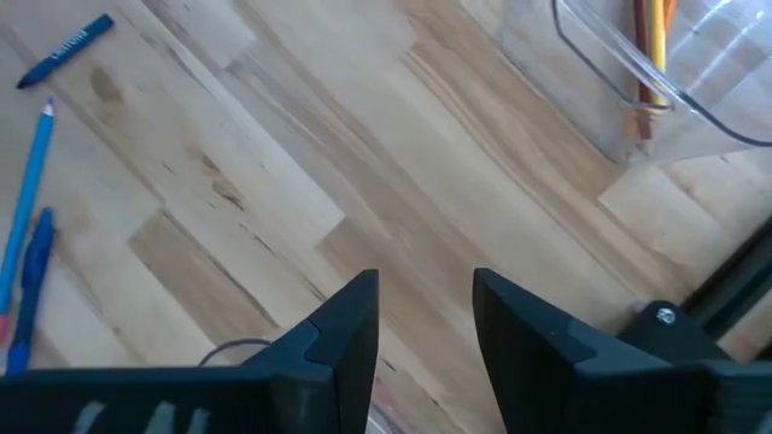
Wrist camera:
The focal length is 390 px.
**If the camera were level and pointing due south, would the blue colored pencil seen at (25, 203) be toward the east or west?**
east

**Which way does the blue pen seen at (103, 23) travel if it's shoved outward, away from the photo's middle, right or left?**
left

